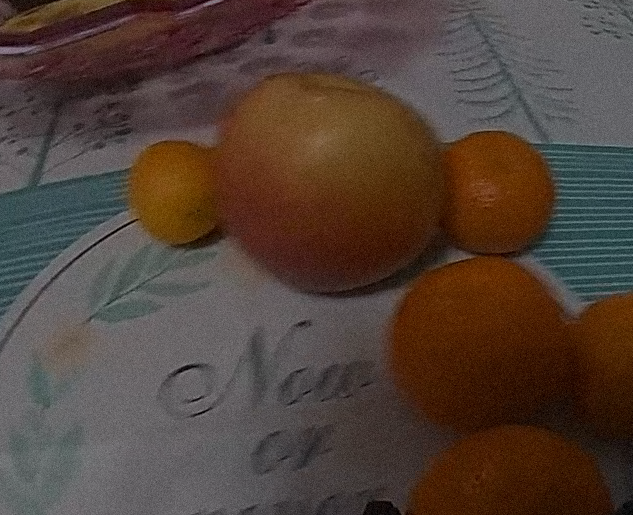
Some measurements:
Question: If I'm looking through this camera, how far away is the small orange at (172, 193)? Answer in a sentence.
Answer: Measured from the camera, the small orange at (172, 193) is 17.8 centimetres away.

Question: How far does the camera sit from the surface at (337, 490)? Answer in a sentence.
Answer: The range from the camera to the surface at (337, 490) is 14.0 centimetres.

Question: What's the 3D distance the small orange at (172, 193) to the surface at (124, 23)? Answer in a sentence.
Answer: The surface at (124, 23) lies at a distance from the small orange at (172, 193) of about 5.6 centimetres.

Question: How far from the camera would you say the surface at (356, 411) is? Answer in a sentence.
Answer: The camera is separated from the surface at (356, 411) by 15.5 centimetres.

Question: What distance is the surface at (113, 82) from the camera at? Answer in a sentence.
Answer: The surface at (113, 82) lies at roughly 26.9 centimetres from the camera.

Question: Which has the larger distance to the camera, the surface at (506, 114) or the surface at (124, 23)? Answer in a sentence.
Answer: Of the two, the surface at (506, 114) and the surface at (124, 23), the farther is the surface at (506, 114).

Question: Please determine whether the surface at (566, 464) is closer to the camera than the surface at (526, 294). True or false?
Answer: true

